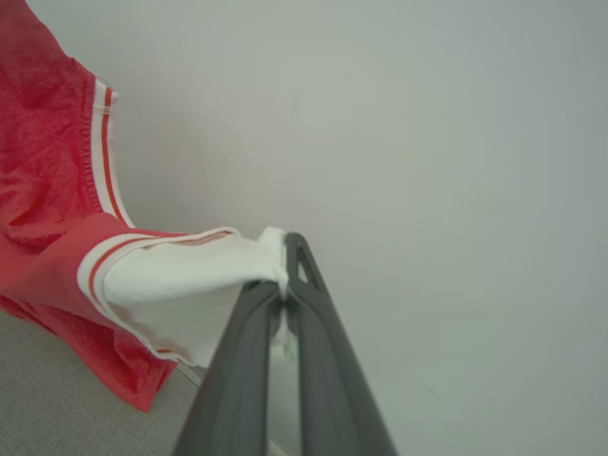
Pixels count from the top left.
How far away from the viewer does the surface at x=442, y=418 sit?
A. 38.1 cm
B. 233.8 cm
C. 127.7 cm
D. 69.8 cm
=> A.
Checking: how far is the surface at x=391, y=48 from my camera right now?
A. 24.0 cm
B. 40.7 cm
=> A.
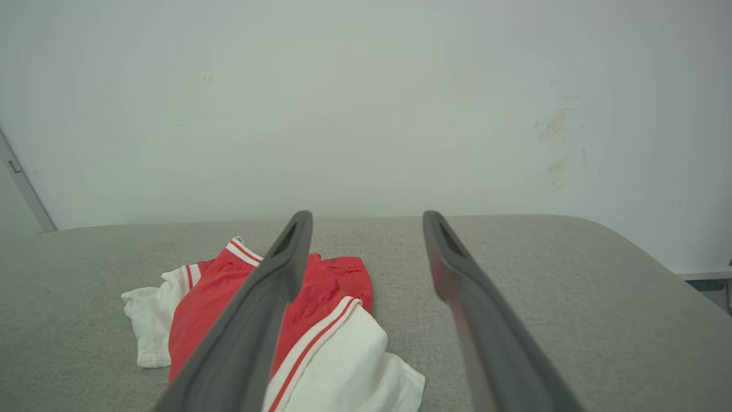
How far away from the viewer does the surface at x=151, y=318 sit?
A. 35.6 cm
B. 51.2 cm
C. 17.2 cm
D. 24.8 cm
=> D.
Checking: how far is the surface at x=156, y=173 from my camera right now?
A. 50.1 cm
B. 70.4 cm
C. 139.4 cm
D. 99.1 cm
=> B.
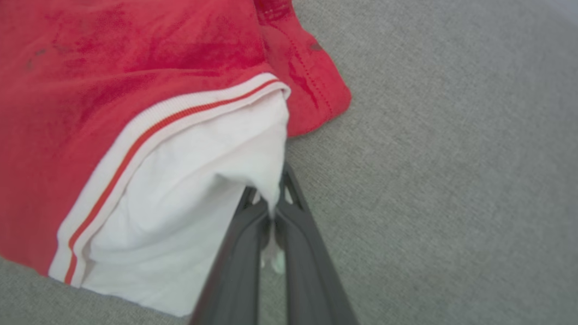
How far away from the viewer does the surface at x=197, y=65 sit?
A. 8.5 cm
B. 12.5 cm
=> B.
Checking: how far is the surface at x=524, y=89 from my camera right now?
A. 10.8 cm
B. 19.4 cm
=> B.
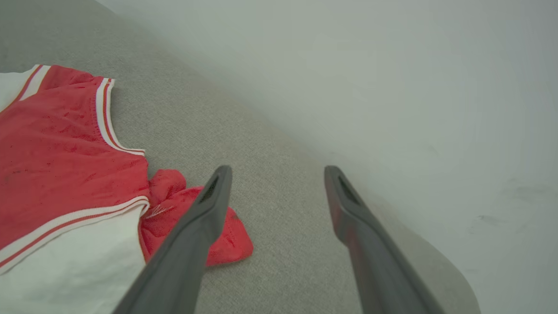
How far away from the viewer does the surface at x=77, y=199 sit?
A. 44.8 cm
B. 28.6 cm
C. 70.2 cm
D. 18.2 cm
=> D.
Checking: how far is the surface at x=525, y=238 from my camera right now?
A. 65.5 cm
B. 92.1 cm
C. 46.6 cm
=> C.
